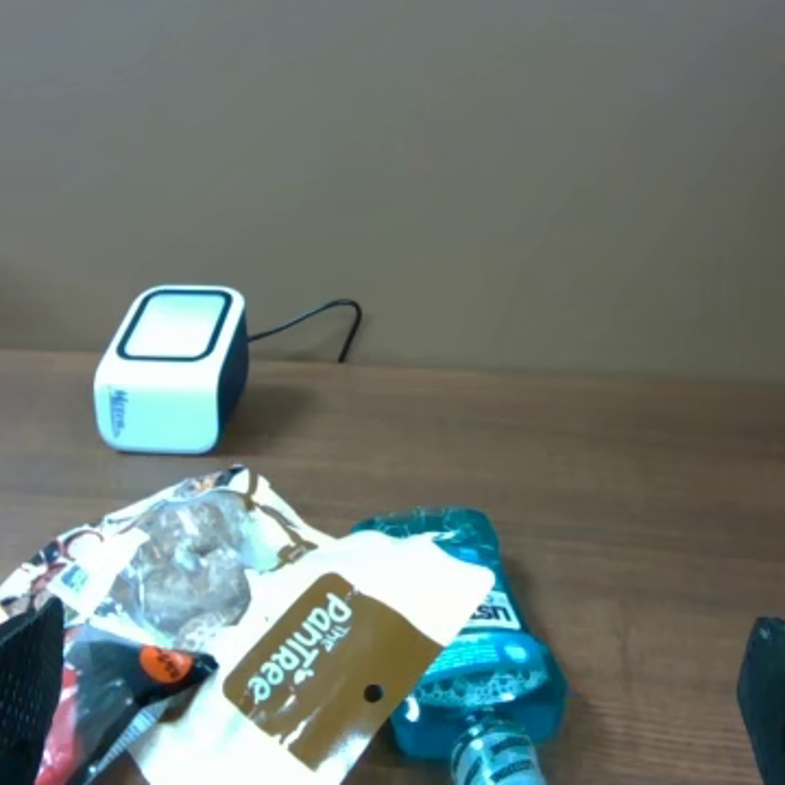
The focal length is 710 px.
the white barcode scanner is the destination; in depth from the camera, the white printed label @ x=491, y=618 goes farther
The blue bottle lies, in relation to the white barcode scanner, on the right side of it in the image.
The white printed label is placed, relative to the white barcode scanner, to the right in this shot.
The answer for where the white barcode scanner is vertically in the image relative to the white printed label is up.
